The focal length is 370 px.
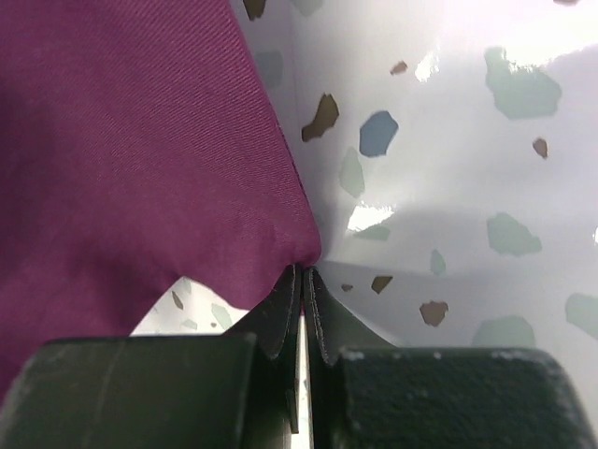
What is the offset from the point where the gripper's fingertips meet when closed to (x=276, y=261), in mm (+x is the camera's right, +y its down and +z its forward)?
(-11, -5, 1)

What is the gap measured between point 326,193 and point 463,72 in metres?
0.059

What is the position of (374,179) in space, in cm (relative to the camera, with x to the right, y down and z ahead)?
(2.3, -1.7, 12.4)

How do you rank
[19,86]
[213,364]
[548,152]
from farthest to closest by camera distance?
[19,86] → [548,152] → [213,364]

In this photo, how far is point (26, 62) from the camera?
0.150 metres

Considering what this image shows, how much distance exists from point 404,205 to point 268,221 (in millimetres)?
53

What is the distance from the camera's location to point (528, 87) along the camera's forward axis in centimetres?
9.3

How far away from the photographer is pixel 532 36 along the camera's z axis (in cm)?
8.9

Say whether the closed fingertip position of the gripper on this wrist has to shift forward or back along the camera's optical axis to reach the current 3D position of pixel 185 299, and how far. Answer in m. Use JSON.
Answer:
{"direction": "forward", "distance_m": 0.064}

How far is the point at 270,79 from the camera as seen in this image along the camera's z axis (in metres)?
0.136

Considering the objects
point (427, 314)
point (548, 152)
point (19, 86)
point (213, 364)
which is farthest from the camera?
point (19, 86)

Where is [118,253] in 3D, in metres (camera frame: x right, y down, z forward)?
(-0.096, 0.012, 0.187)

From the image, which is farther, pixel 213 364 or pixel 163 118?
pixel 163 118

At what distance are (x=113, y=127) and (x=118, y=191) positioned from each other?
0.101ft

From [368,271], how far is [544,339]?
5.8 centimetres

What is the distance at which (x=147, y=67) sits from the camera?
131 mm

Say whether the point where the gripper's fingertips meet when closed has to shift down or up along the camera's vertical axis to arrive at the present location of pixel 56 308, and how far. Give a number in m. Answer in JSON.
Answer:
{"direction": "down", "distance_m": 0.023}

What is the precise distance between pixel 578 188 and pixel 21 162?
0.723 ft

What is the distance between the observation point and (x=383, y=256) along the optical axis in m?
0.131

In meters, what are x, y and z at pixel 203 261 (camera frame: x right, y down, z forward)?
(-0.049, 0.015, 0.173)

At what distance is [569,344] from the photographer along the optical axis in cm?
10.4

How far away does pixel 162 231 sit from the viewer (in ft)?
0.574

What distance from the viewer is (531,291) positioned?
10.6cm

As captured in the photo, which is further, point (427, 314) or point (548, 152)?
point (427, 314)

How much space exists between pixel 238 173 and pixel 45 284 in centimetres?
13.1

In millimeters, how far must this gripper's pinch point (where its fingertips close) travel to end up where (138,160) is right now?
86
